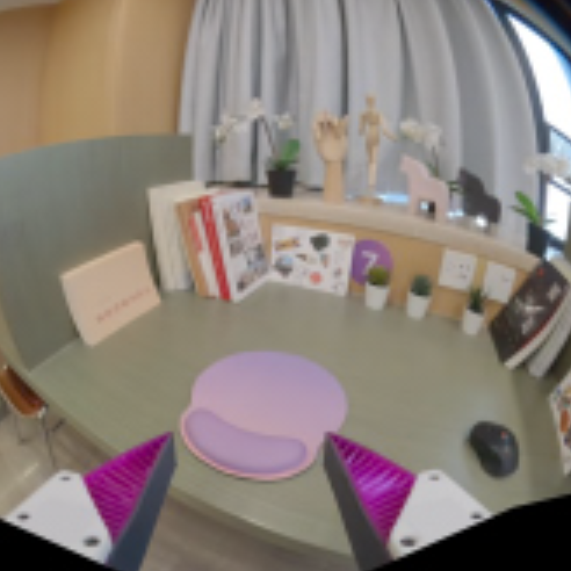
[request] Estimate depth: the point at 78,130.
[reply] Around 94.8 centimeters.
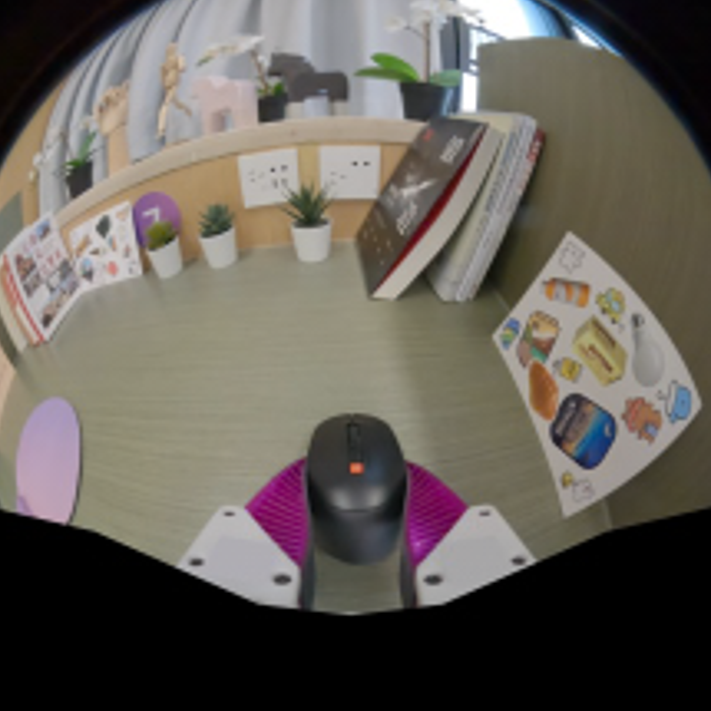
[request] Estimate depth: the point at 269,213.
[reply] Around 40.4 centimeters.
